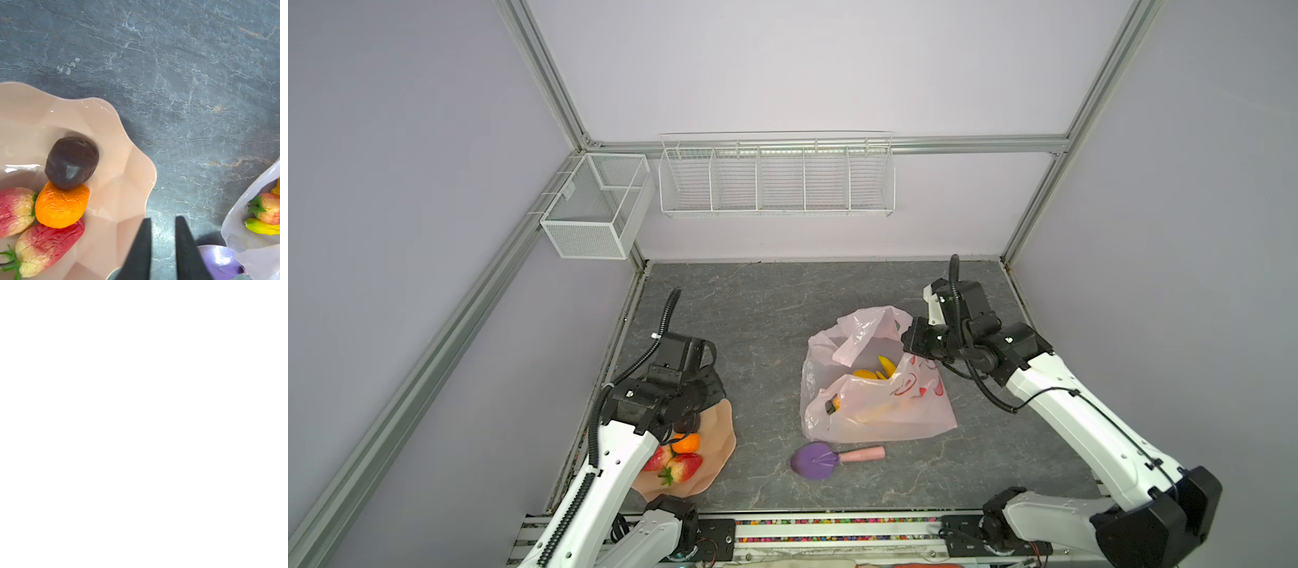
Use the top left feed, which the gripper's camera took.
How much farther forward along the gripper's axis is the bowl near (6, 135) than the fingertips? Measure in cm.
Approximately 10.8 cm.
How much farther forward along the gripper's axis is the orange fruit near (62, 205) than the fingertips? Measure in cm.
Approximately 6.9 cm.
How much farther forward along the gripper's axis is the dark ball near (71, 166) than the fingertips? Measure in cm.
Approximately 8.7 cm.
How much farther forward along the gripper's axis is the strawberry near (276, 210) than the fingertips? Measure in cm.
Approximately 13.9 cm.
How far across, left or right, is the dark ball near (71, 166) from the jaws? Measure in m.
0.099 m left, roughly.
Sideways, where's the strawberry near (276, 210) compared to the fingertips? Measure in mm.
From here, 216 mm right.
